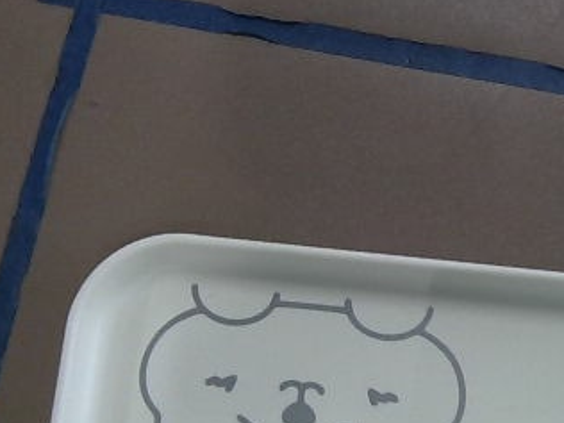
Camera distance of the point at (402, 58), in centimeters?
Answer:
28.2 centimeters
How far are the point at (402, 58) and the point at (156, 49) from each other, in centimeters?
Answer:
8.4 centimeters
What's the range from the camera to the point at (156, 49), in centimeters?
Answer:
29.3 centimeters
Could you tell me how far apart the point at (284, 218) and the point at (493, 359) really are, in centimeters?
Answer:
8.2 centimeters
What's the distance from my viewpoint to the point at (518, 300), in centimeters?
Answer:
25.8 centimeters
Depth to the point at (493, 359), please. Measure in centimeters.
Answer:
25.5 centimeters
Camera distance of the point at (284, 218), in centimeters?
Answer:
27.4 centimeters
